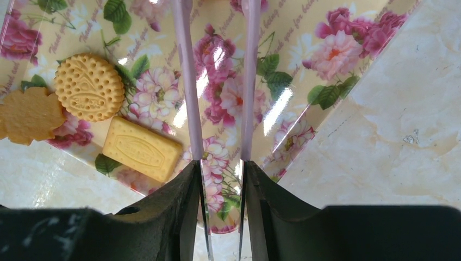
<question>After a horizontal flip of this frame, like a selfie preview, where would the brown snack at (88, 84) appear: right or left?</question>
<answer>Right.</answer>
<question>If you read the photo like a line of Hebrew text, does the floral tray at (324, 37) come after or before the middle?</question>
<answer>Before.</answer>
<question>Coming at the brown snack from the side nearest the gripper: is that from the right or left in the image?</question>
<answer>Right.</answer>
